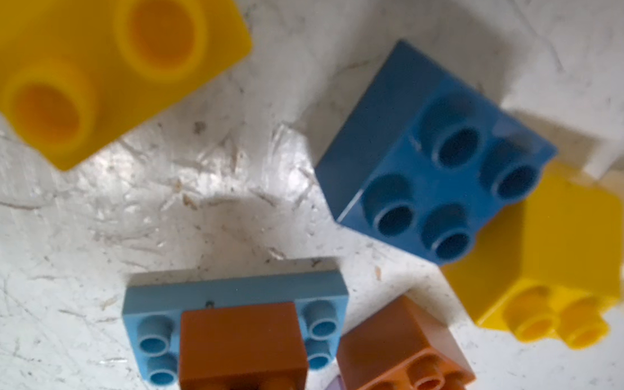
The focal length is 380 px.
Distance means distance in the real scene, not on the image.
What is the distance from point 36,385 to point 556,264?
0.16m

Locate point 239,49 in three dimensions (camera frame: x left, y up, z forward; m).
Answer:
(0.009, 0.016, 0.046)

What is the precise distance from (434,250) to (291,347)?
3.9 cm

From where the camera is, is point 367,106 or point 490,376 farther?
point 490,376

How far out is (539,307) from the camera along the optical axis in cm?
8.9

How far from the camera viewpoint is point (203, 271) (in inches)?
4.00

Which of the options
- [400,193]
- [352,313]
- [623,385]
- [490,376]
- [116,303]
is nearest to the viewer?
[400,193]

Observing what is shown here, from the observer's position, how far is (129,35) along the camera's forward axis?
3.8 cm

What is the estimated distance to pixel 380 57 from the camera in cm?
8.1

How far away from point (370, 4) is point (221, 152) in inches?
1.56

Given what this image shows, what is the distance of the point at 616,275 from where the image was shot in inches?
3.95

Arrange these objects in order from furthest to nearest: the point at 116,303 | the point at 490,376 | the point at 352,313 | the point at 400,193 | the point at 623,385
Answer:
1. the point at 623,385
2. the point at 490,376
3. the point at 352,313
4. the point at 116,303
5. the point at 400,193

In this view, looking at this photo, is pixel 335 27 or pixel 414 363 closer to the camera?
pixel 335 27

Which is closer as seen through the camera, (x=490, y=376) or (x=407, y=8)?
(x=407, y=8)

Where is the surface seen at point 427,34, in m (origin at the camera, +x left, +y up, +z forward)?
(-0.021, 0.029, 0.081)

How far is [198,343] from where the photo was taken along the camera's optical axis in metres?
0.09

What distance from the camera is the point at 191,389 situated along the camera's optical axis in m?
0.08

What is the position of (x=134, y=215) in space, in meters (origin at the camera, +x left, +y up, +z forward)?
(0.044, -0.005, 0.087)

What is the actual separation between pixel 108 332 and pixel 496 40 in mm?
123

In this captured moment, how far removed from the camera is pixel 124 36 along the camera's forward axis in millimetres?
37

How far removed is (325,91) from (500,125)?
0.03 metres

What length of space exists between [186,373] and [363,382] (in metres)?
0.06

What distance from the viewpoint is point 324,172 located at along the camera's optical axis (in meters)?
0.09
